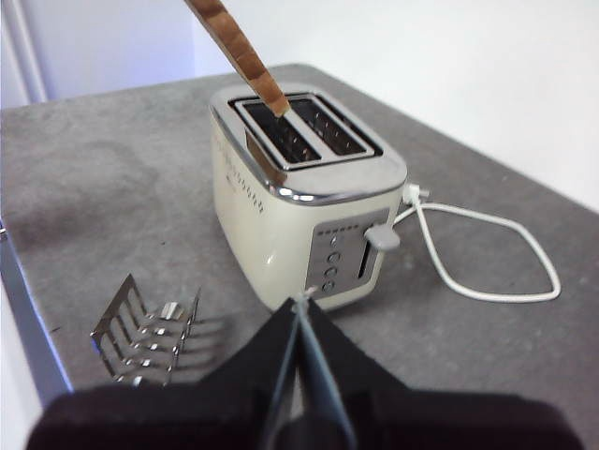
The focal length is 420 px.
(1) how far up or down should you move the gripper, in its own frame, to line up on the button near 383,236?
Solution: down 0.082 metres
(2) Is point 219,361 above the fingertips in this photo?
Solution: no
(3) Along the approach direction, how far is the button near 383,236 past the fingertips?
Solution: 0.248 metres
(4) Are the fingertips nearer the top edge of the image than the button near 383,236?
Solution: no
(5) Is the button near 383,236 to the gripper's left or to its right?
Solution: right
